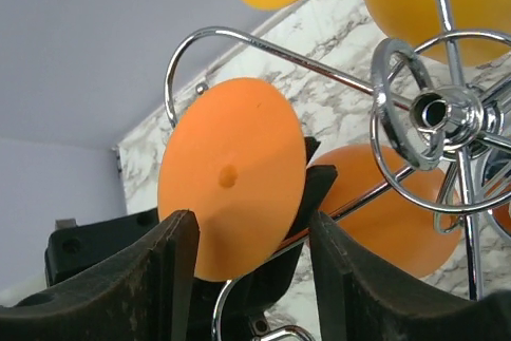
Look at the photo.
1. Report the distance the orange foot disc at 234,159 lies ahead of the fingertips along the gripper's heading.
~1.8 centimeters
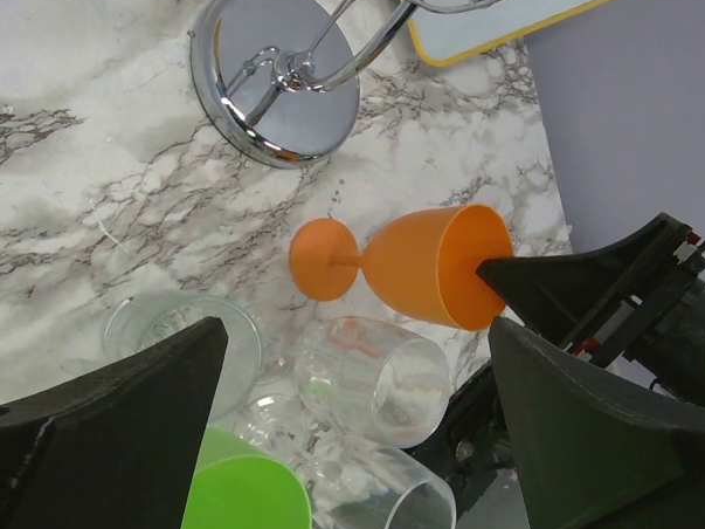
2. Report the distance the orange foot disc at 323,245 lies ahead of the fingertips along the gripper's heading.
~20.1 centimeters
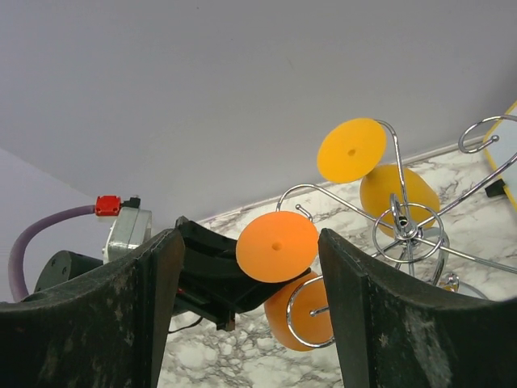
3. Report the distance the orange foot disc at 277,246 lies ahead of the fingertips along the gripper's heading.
~6.6 centimeters
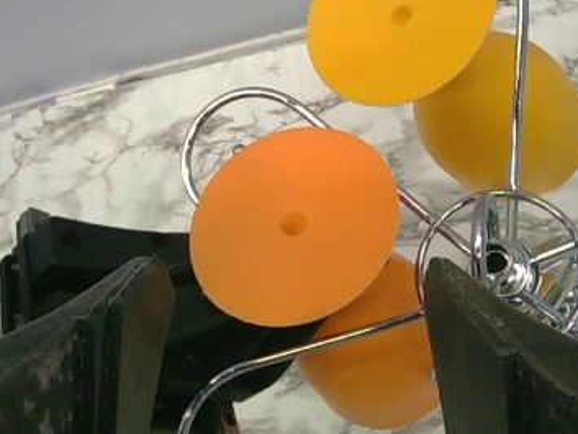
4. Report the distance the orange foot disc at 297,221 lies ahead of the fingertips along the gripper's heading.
~5.3 centimeters
